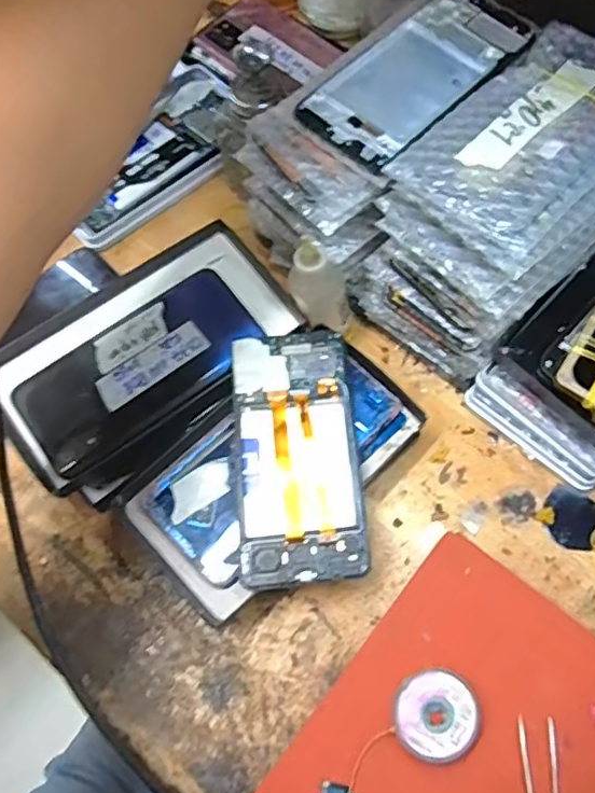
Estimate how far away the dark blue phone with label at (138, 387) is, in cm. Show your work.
Opposite edges: (36, 439), (242, 304)
Actual span parallel to the image plane: about 16.1 cm
Apparent span = sqrt((242 - 36)^2 + (439 - 304)^2) = 246 px
Focal length: about 630 px
Distance = focal length * actual span / apparent span = 630 * 16.1 / 246 = 41.2 cm
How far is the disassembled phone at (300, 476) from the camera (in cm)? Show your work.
Opposite edges: (279, 337), (305, 584)
Actual span parallel to the image plane: about 14.9 cm
Apparent span = sqrt((305 - 279)^2 + (584 - 337)^2) = 248 px
Distance = focal length * actual span / apparent span = 630 * 14.9 / 248 = 37.9 cm
